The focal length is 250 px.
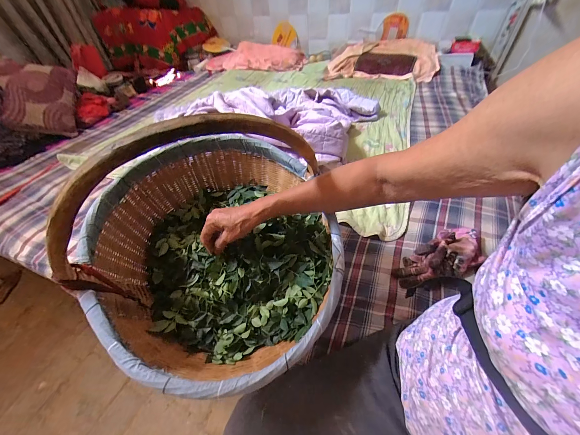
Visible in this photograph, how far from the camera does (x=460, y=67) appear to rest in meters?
1.38

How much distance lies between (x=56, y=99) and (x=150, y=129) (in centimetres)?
132.9

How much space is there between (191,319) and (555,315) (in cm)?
49.7

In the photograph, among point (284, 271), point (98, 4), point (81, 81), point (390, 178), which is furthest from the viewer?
point (98, 4)

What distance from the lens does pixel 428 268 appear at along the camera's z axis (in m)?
0.54

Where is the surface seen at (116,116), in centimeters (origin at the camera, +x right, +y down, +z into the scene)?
(-91.0, -53.1, 130.3)

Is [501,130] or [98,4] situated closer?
[501,130]

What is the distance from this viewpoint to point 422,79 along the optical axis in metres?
1.36

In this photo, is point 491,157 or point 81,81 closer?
point 491,157

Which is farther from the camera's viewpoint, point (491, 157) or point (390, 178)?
point (390, 178)

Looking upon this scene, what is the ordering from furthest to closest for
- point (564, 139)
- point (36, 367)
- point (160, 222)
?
1. point (36, 367)
2. point (160, 222)
3. point (564, 139)

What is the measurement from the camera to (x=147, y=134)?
273mm

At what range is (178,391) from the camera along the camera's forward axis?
0.971 feet

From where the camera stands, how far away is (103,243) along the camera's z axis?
461mm

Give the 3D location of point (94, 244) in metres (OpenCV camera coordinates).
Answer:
(-0.333, 0.046, 0.424)

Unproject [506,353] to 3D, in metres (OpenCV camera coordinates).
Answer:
(0.185, 0.116, 0.212)

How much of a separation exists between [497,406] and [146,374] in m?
0.38

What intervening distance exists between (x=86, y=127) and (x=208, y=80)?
0.76m

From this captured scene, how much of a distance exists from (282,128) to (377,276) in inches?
15.62

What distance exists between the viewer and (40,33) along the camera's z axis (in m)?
1.47

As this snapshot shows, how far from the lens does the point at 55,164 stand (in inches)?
38.33

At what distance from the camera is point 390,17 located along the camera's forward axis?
1.51m

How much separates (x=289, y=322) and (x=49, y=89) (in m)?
1.49
